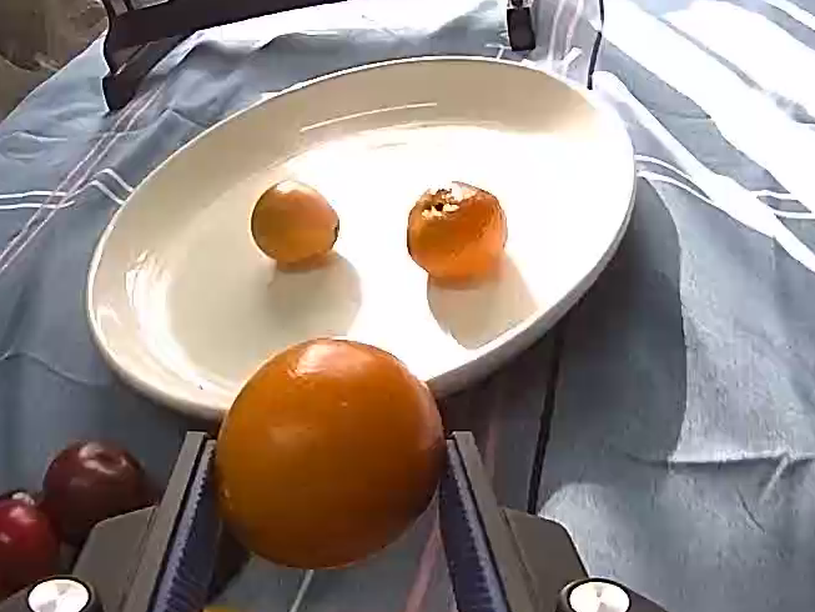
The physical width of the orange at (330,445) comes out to 3.5 centimetres.
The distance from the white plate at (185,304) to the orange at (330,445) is 25.8 centimetres.
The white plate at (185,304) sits 36.1 centimetres from the camera.
